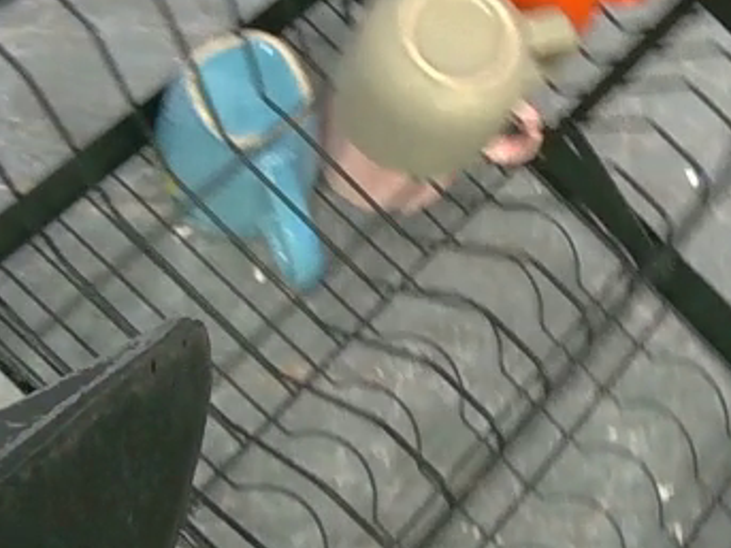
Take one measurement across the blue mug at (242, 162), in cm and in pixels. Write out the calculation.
True span ≈ 7.0 cm
Edges: (170, 169), (318, 156)
Span in the image = √((318 - 170)² + (169 - 156)²) = 149 px
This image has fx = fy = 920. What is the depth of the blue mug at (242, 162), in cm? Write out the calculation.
Depth = focal length · true span / span in the image = 920 · 7.0 / 149 = 43.2 cm
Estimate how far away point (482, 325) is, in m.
0.517
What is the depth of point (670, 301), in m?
0.549
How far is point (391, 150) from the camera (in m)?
0.315
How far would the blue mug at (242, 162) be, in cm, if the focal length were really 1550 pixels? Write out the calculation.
Depth = focal length · true span / span in the image = 1550 · 7.0 / 149 = 72.8 cm
